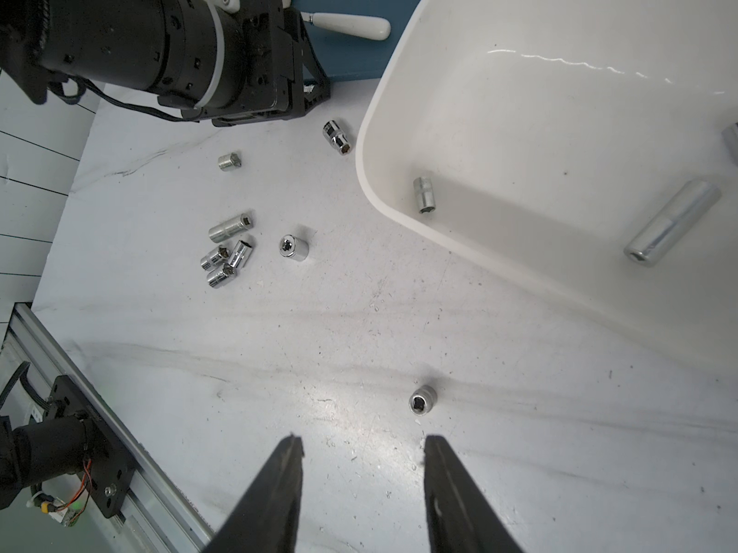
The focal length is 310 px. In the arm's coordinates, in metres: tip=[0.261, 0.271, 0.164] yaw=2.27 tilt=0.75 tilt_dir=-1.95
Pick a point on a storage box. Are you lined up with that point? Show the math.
Storage box: at (507, 144)
Spot straight below the gripper: (446, 385)
Error right in the picture ≈ 0.052 m
Error up in the picture ≈ 0.166 m
Picture right, in the arm's axes = (cos(yaw), sin(yaw)) = (cos(2.27), sin(2.27)) = (-0.644, 0.765)
Picture up, in the arm's axes = (-sin(yaw), cos(yaw)) = (-0.765, -0.644)
Move = error right × picture right + error up × picture up = 0.052 × (-0.644, 0.765) + 0.166 × (-0.765, -0.644) = (-0.160, -0.067) m
Target = tip + move = (0.261, 0.271) + (-0.160, -0.067) = (0.101, 0.204) m
Length of the move = √((-0.160)² + (-0.067)²) = 0.173 m
Lined up (within 0.02 m)? 0.173 ≥ 0.02, so no
